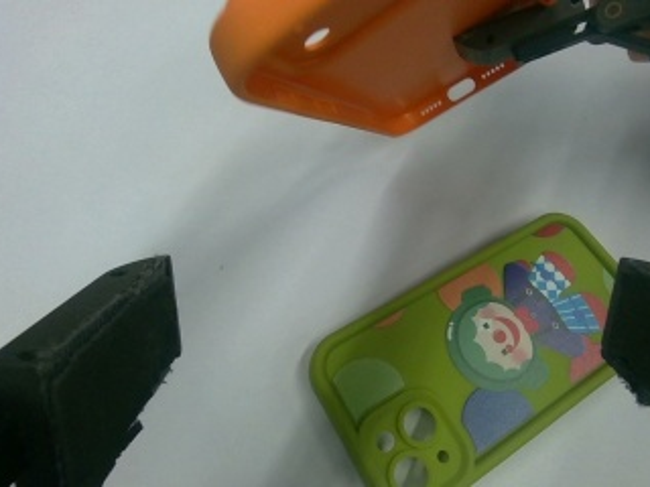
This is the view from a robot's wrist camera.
Comparing the green phone case located at (470, 356) and the spot at pixel (198, 78), the more distant object is the spot at pixel (198, 78).
As the crow flies, the spot at pixel (346, 319) to the green phone case located at (470, 356) is 5.6 cm.
The real-world distance between the spot at pixel (437, 132) and the spot at pixel (198, 78) is approximately 14.4 cm.
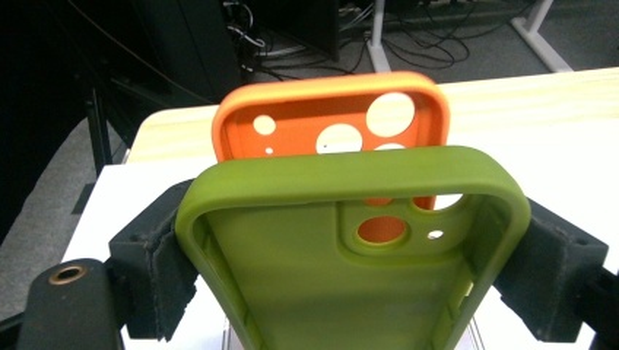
Comparing the spot at pixel (389, 187) and the orange phone case located at (307, 118), the more distant object is the orange phone case located at (307, 118).
As the crow flies, the spot at pixel (507, 200) to the spot at pixel (594, 88) is 38.5 cm.
The real-world distance between the spot at pixel (606, 193) and the orange phone case located at (307, 118) is approximately 26.6 cm.
